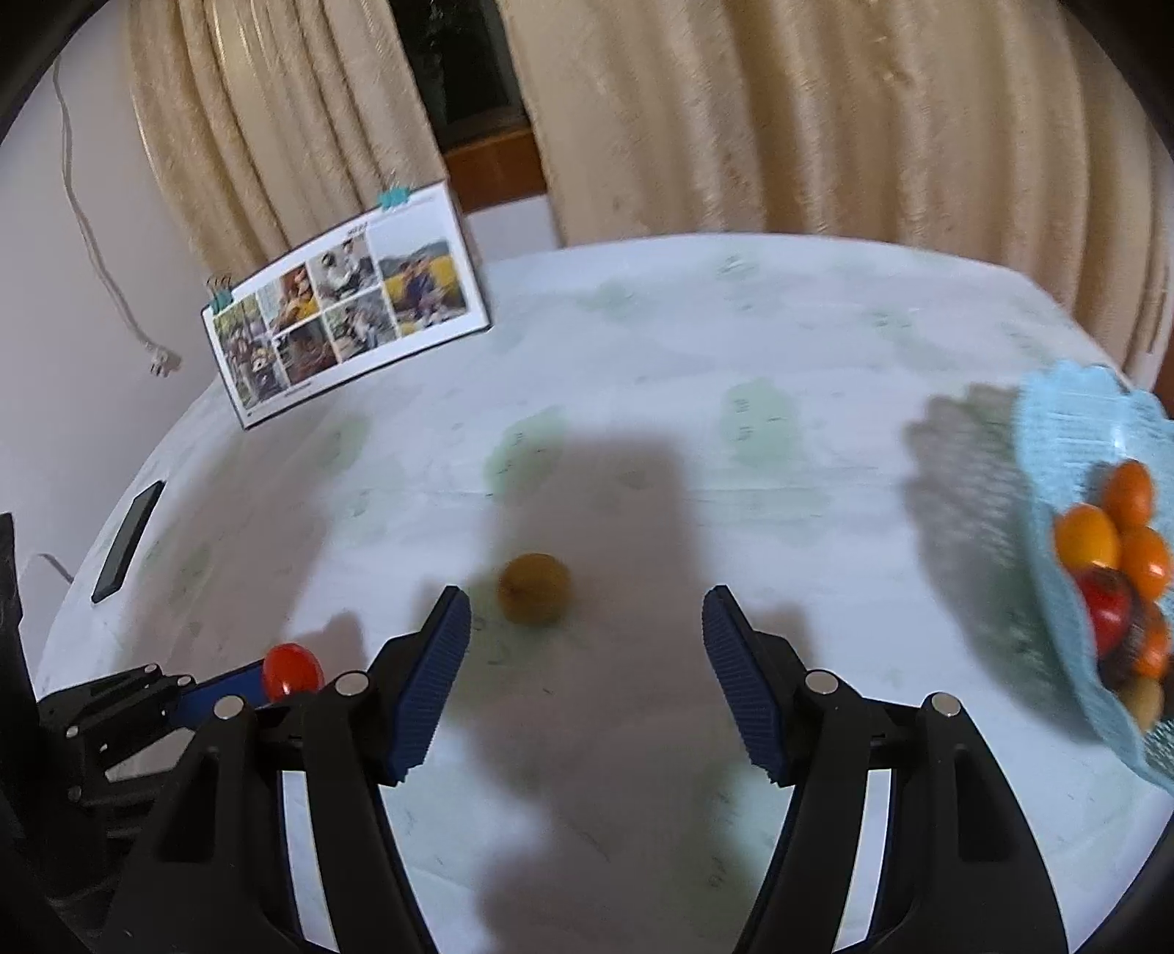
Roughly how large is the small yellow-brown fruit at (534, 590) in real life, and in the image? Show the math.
Actual span ≈ 2.7 cm
Opposite edges: (534, 552), (534, 625)
Span in the image = 625 - 552 = 73 px
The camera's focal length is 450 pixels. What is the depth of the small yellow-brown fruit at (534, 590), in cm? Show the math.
Depth = focal length · actual span / span in the image = 450 · 2.7 / 73 = 16.6 cm
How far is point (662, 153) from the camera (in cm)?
47.2
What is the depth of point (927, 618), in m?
0.12
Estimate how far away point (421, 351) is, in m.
0.37
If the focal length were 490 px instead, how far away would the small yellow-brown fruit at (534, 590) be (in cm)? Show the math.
Depth = focal length · actual span / span in the image = 490 · 2.7 / 73 = 18.1 cm
